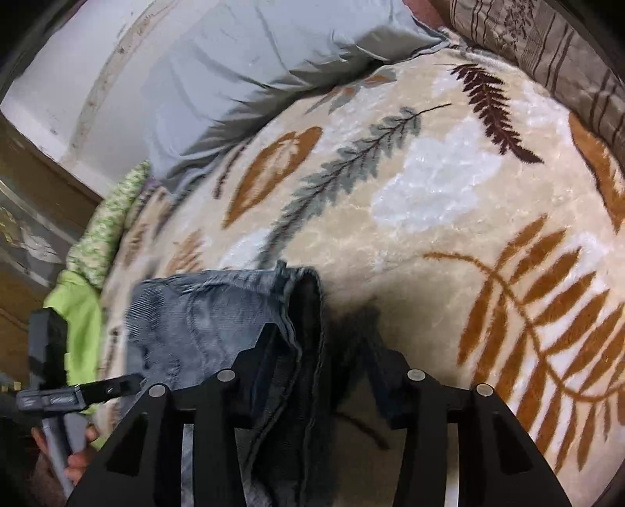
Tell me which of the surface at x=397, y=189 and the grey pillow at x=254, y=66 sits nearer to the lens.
surface at x=397, y=189
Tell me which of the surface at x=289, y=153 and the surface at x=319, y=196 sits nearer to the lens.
surface at x=319, y=196
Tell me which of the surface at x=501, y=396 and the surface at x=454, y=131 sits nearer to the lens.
surface at x=501, y=396
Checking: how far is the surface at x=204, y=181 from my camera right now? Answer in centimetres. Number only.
40.6
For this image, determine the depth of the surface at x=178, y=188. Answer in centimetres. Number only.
43.6
